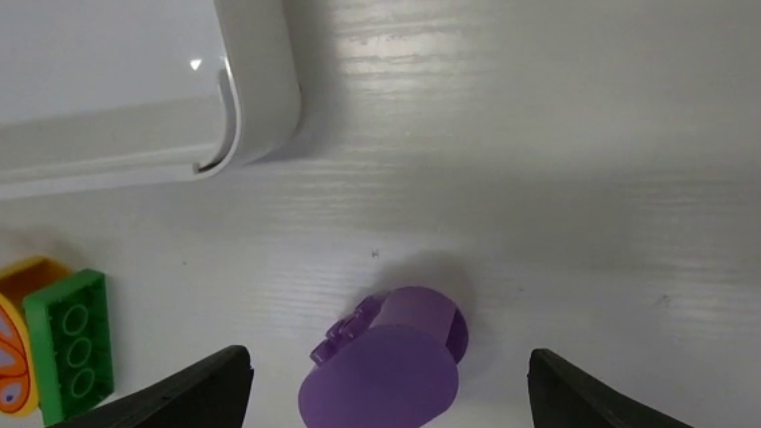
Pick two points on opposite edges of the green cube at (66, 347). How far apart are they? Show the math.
Physical size ~ 3.1 cm
Endpoints: (32, 353), (109, 340)
Apparent size = sqrt((109 - 32)**2 + (353 - 340)**2) = 78 px
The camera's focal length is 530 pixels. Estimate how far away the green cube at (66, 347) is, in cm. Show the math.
Depth = focal length * physical size / apparent size = 530 * 3.1 / 78 = 21.1 cm
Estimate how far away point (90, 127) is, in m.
0.192
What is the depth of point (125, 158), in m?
0.193
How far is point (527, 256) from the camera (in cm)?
18.0
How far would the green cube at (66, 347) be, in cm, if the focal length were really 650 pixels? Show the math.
Depth = focal length * physical size / apparent size = 650 * 3.1 / 78 = 25.8 cm
